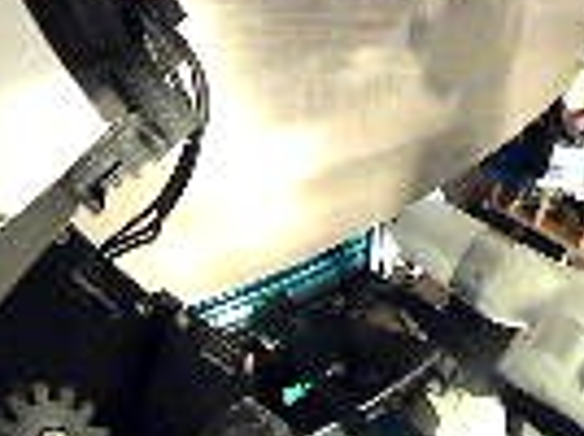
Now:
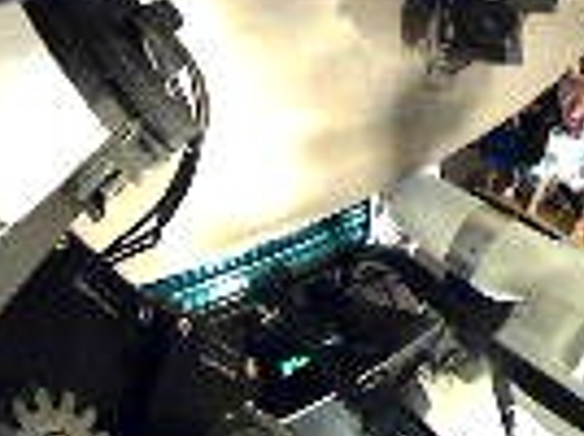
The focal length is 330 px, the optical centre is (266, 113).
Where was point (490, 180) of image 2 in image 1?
[494, 196]
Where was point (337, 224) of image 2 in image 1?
[340, 252]
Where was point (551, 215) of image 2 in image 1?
[557, 226]
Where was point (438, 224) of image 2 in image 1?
[441, 250]
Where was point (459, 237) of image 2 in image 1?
[463, 262]
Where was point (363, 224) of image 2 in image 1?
[365, 250]
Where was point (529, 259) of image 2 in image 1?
[533, 283]
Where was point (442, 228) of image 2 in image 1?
[446, 254]
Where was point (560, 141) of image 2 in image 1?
[564, 152]
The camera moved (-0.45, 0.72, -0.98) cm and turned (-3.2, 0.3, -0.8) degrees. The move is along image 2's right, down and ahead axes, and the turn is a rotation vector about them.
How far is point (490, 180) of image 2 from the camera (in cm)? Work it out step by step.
Same point in image 1: (494, 196)
Lens distortion: too large to triangulate
Depth by eye ≈ 214.6 cm
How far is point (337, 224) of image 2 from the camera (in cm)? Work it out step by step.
Same point in image 1: (340, 252)
Lens distortion: too large to triangulate
Depth by eye ≈ 42.7 cm
